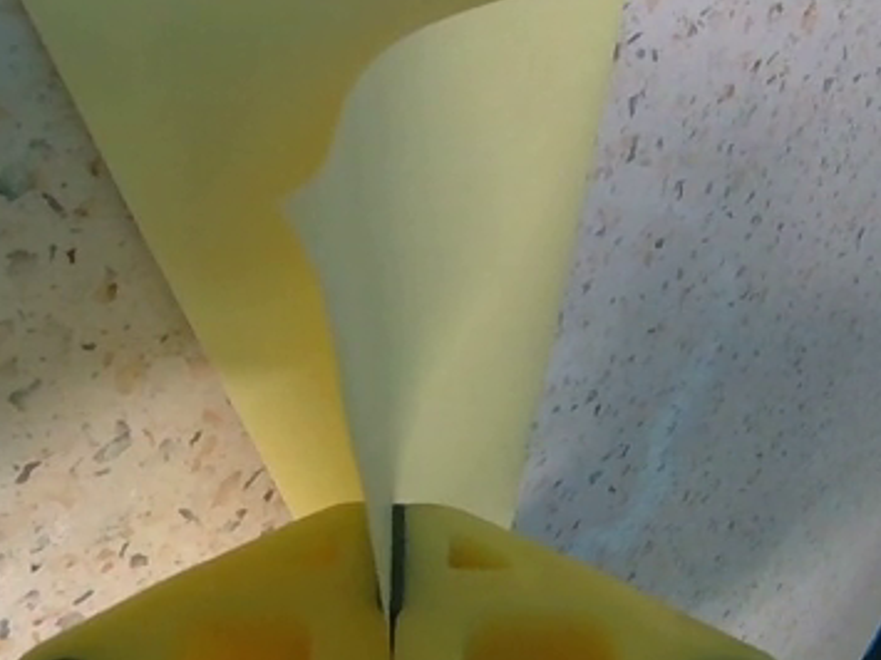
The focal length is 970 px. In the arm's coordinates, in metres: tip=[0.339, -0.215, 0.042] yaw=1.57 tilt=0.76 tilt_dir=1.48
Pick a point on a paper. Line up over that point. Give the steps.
Paper: pixel (348, 152)
Where the gripper would land: (206, 393)
Gap right in the image ≈ 0.016 m
Gap up in the image ≈ 0.029 m
Image right, in the arm's axes = (cos(yaw), sin(yaw)) = (cos(1.57), sin(1.57)) = (0.001, 1.000)
Image up, in the arm's axes = (-sin(yaw), cos(yaw)) = (-1.000, 0.001)
Move = gap right × image right + gap up × image up = 0.016 × (0.001, 1.000) + 0.029 × (-1.000, 0.001) = (-0.029, 0.016) m
New position = tip + move = (0.339, -0.215) + (-0.029, 0.016) = (0.310, -0.199) m
Length of the move = √((-0.029)² + 0.016²) = 0.033 m
Lined up to begin with (within 0.02 m)? 0.033 ≥ 0.02, so no
